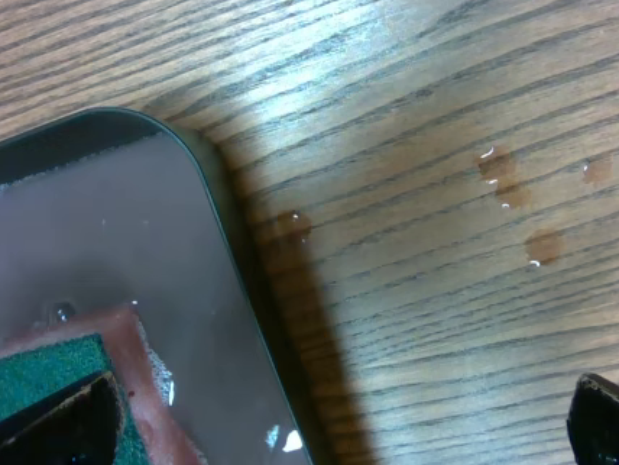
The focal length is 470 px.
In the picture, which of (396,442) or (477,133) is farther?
(396,442)

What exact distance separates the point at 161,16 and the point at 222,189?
6.1cm

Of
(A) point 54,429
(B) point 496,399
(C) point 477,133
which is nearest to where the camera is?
(A) point 54,429

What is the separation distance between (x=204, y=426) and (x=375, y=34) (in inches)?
6.44

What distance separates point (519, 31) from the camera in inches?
5.68

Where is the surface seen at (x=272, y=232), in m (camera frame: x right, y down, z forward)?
(-0.013, 0.000, 0.172)

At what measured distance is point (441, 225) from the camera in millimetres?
164

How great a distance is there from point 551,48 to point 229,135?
11.1 centimetres

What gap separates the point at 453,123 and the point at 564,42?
0.04 metres

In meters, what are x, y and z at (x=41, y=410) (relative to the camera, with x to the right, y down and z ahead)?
(-0.043, 0.028, 0.078)

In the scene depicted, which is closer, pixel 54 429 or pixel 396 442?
pixel 54 429

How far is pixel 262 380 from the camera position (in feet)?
0.61

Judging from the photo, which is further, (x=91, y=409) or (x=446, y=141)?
(x=446, y=141)

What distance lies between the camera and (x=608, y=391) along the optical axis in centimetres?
8.0

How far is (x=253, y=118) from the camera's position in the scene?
0.16 m

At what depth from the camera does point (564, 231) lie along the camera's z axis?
0.16m

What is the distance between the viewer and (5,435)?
7.1 centimetres

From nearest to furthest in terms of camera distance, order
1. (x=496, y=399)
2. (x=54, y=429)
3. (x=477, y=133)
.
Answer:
(x=54, y=429), (x=477, y=133), (x=496, y=399)

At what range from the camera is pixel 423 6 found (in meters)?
0.15

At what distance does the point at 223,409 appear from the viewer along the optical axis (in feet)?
0.63

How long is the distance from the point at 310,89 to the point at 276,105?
0.041 ft

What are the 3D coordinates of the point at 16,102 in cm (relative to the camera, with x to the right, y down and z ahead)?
(-10.3, -4.6, 17.2)

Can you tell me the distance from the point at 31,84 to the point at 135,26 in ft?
0.14
